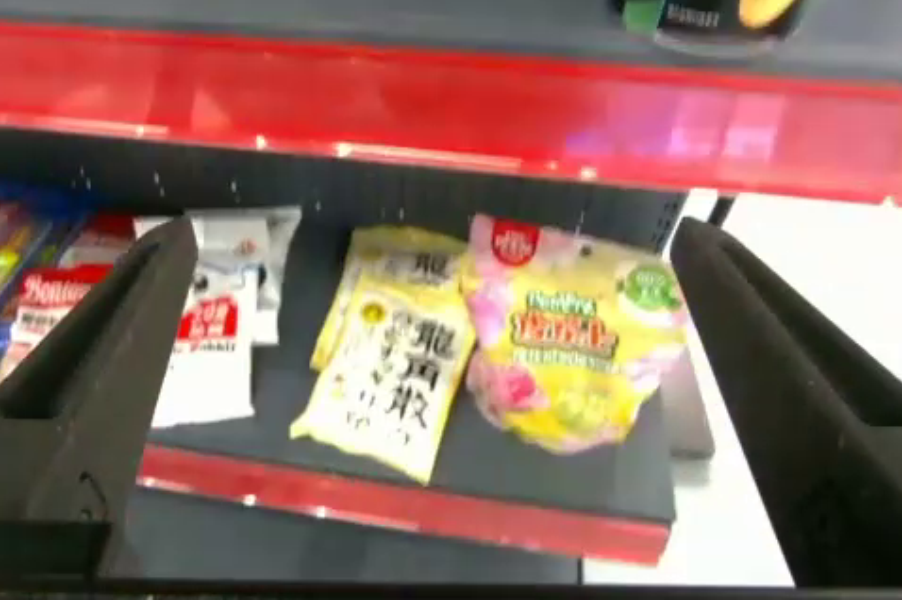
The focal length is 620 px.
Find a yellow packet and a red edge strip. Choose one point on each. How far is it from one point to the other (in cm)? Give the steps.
Yellow packet: pixel (387, 383), depth: about 58.3 cm
Red edge strip: pixel (336, 497), depth: about 56.9 cm
Difference across the image: about 11.1 cm
Depth difference = 58.3 - 56.9 = 1.4 cm
Distance = sqrt(difference across the image^2 + depth difference^2) = sqrt(11.1^2 + 1.4^2) = 11.2 cm
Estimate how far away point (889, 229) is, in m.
1.359
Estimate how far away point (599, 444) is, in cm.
57.1
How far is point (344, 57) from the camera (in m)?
0.213
